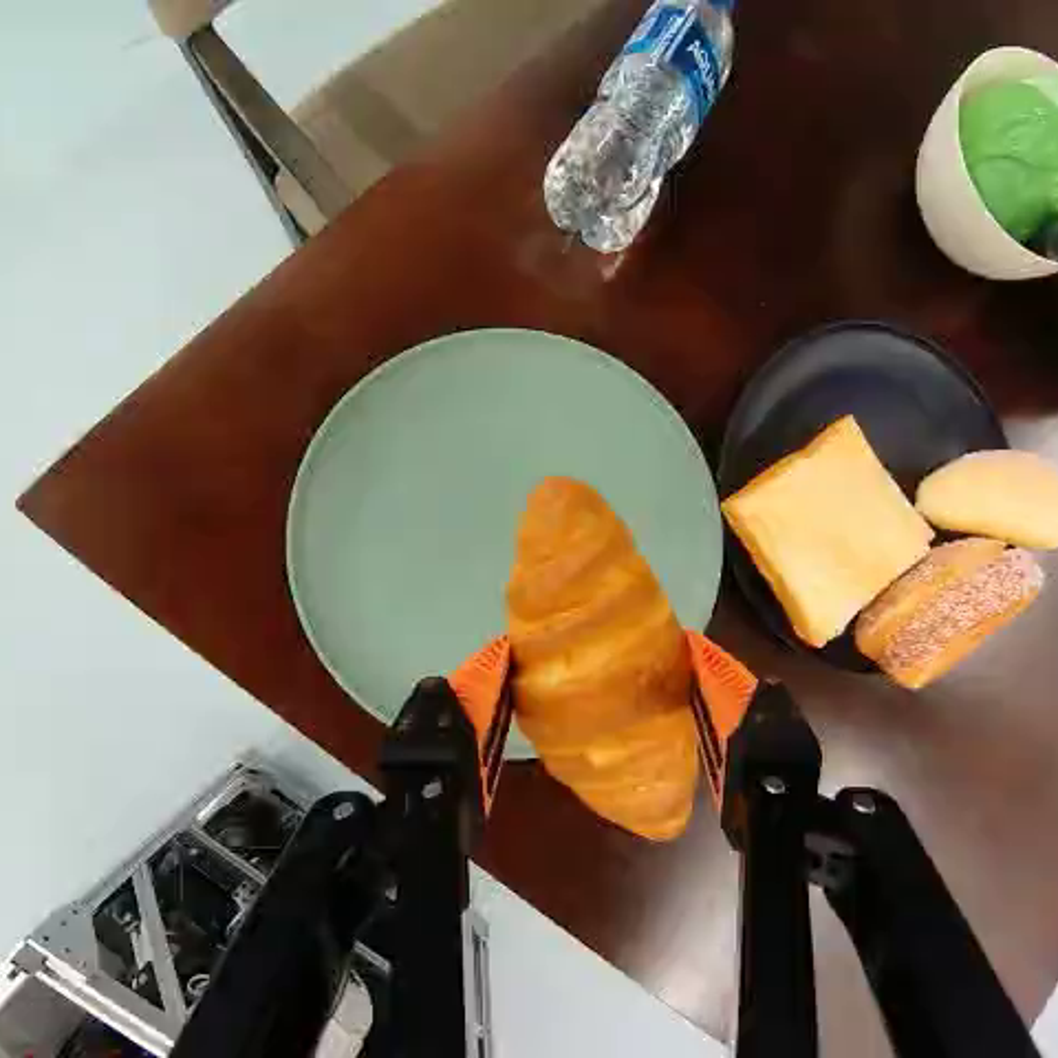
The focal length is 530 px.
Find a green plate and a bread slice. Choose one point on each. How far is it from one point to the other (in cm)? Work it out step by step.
Green plate: at (419, 468), depth ≈ 30.9 cm
Bread slice: at (827, 527), depth ≈ 33.8 cm
Offset across the image ≈ 25.4 cm
Depth offset = 33.8 - 30.9 = 2.9 cm
Distance = √(offset across the image² + depth offset²) = √(25.4² + 2.9²) = 25.6 cm
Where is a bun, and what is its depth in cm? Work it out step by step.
Position in the image: (968, 585)
Opposite edges: (878, 664), (1014, 549)
Size in pixels = √((1014 - 878)² + (664 - 549)²) = 178 px
Actual size ≈ 12.2 cm
Depth = focal length × actual size / size in pixels = 530 × 12.2 / 178 = 36.3 cm
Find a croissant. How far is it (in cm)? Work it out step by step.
Position in the image: (602, 682)
Opposite edges: (515, 666), (686, 653)
Size in pixels = √((686 - 515)² + (666 - 653)²) = 171 px
Actual size ≈ 5.6 cm
Depth = focal length × actual size / size in pixels = 530 × 5.6 / 171 = 17.4 cm
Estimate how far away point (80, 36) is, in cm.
84.8
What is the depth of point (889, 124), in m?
0.404
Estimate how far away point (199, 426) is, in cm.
28.7
